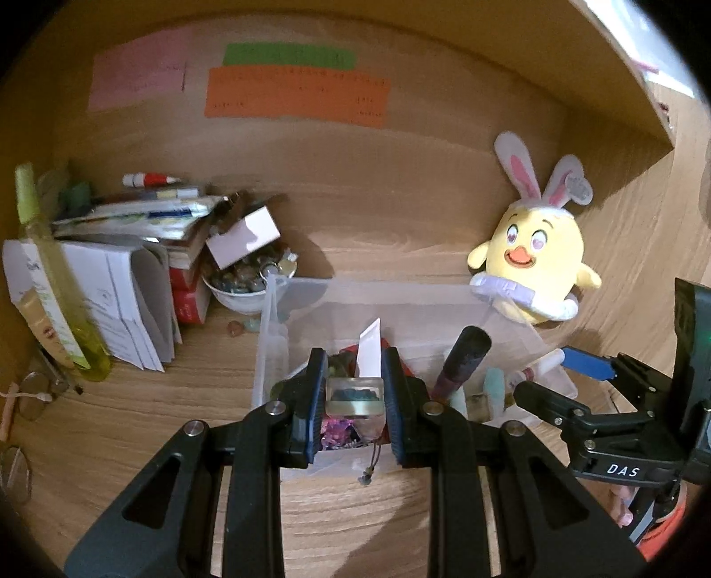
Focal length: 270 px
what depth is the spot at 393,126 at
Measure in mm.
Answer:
~286 millimetres
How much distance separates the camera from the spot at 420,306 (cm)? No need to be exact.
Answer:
~28 centimetres
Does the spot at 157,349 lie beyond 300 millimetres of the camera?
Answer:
No
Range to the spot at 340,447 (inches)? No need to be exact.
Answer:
~7 inches
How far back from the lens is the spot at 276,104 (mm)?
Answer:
~242 millimetres
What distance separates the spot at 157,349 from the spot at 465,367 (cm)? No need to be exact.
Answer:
~27 centimetres
